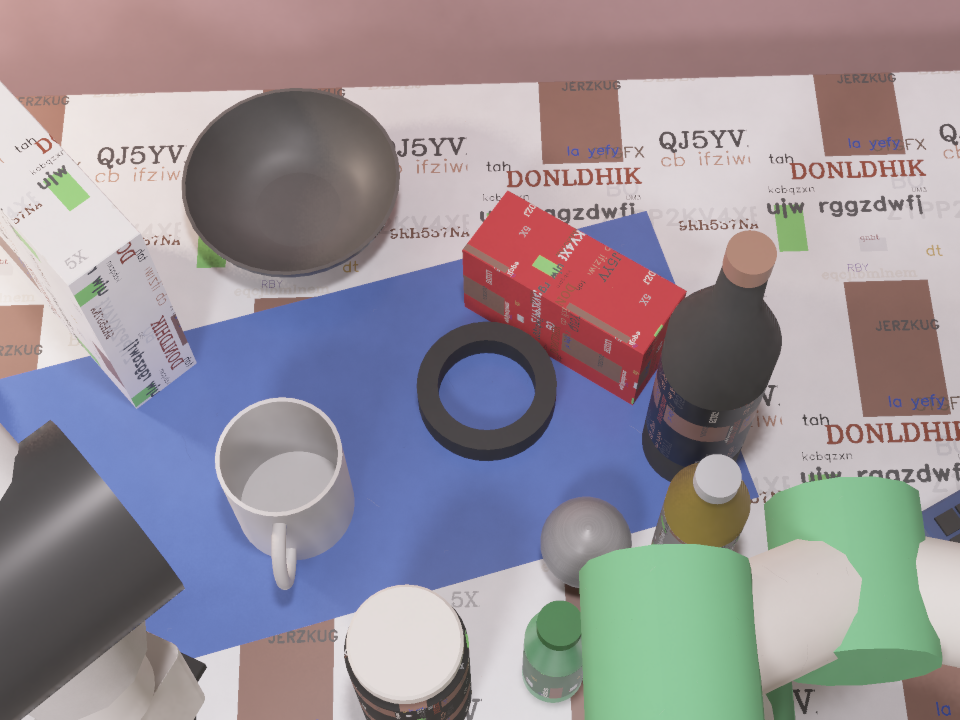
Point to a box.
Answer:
[569,295]

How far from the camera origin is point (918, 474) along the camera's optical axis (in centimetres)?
114.1

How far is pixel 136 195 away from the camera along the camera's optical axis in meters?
1.252

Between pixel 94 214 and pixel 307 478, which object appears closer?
pixel 94 214

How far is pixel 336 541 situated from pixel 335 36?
0.580m

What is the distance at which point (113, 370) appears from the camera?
1114 millimetres

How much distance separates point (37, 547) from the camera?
22.03 inches

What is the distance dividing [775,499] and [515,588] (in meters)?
0.334

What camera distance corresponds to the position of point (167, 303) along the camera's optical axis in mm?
1087

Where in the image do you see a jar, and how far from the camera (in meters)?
(409, 656), 0.932 meters

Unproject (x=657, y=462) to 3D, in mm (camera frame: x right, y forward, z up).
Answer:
(134, 1127, -78)

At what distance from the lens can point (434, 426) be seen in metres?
1.135

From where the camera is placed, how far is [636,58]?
1.521 metres

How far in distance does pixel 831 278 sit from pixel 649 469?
228mm

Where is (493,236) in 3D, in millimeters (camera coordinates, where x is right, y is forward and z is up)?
(10, 1123, 93)

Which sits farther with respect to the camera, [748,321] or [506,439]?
[506,439]

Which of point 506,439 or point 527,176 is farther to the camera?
point 527,176

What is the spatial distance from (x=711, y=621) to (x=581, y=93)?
0.696 metres

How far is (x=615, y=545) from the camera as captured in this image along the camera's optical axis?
1058 mm
